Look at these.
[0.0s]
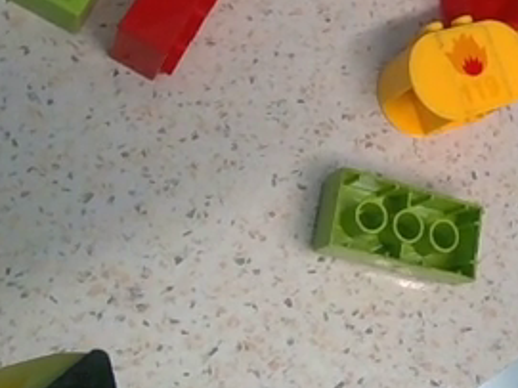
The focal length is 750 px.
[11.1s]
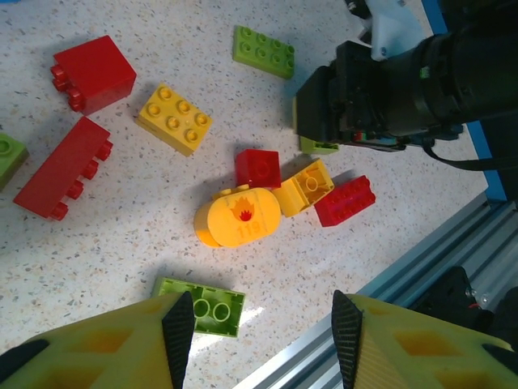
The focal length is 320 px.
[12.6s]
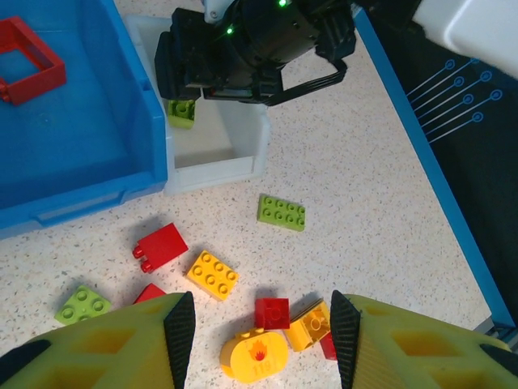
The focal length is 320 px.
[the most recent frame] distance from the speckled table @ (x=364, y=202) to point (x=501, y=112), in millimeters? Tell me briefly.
Straight line: 289mm.

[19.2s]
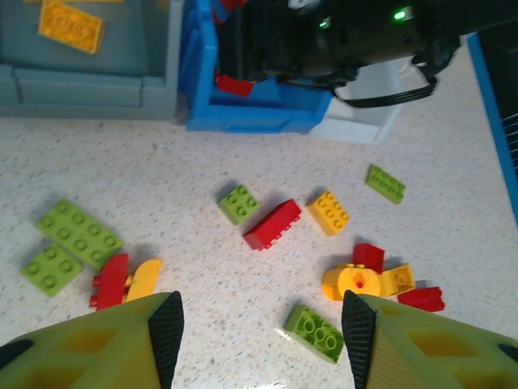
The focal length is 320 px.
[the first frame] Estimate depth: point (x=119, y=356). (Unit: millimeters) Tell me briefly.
Its depth is about 274mm.

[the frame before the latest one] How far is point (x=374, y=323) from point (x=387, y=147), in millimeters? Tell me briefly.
That's roughly 536mm.

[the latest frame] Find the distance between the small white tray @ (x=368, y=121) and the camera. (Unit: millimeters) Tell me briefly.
The small white tray @ (x=368, y=121) sits about 437mm away.

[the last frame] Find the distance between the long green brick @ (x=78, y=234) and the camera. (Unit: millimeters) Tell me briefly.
Depth: 263mm.

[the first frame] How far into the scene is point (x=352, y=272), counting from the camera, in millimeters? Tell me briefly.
Looks like 303mm.

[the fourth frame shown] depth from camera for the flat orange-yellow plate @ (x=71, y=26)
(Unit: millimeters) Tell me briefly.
Looks like 301mm.

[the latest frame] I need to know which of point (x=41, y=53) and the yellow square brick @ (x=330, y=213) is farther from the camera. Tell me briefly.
It's the yellow square brick @ (x=330, y=213).

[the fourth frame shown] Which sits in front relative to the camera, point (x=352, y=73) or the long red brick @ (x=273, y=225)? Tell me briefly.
Point (x=352, y=73) is the nearer one.

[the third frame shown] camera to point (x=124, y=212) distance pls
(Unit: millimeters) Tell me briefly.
That's 326mm.

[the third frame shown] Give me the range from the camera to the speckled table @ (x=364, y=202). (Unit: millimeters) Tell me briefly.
Somewhere near 482mm.

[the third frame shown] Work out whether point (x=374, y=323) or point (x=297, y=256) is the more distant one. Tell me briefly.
Point (x=297, y=256).

